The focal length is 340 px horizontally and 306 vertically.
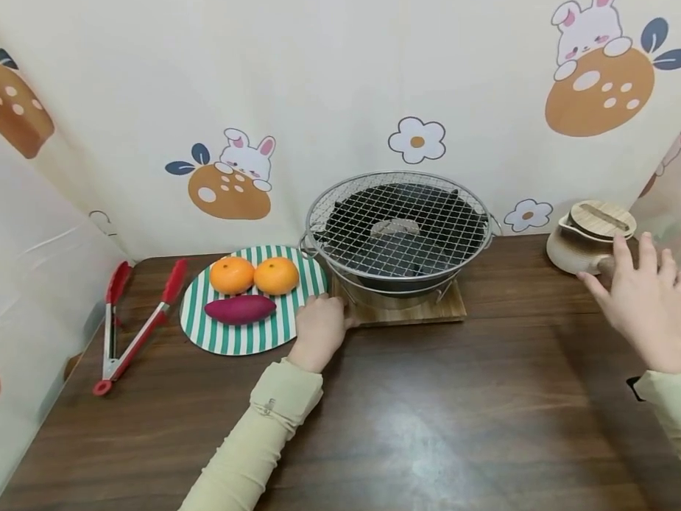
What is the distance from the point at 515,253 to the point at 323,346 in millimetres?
438

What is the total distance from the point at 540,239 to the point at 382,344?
40.7 cm

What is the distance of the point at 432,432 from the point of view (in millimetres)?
437

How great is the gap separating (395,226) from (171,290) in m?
0.39

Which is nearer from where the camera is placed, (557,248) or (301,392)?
(301,392)

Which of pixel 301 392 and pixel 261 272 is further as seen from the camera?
pixel 261 272

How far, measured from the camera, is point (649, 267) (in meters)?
0.38

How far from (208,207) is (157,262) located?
0.20 m

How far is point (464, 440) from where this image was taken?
42.4 cm

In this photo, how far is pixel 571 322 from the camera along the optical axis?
52.2cm

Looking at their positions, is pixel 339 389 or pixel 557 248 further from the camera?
pixel 557 248

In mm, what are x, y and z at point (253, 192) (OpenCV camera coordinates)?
(-142, -116, 581)

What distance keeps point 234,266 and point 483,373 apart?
0.44 metres

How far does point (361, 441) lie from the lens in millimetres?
442

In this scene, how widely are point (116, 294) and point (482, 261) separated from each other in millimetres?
656

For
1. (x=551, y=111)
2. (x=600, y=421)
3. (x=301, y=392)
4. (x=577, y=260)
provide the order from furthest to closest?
(x=577, y=260), (x=551, y=111), (x=600, y=421), (x=301, y=392)

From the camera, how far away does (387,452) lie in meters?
0.43

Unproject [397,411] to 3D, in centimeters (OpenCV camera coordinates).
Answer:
(7.8, 23.6, 46.0)

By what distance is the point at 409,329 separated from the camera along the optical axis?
54.3 centimetres

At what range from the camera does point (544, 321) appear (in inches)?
20.73

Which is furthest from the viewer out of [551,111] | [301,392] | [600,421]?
[551,111]

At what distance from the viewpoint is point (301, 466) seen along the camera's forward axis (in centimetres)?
43.3

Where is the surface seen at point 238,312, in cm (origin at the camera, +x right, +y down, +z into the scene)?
(-15.8, 10.0, 55.5)
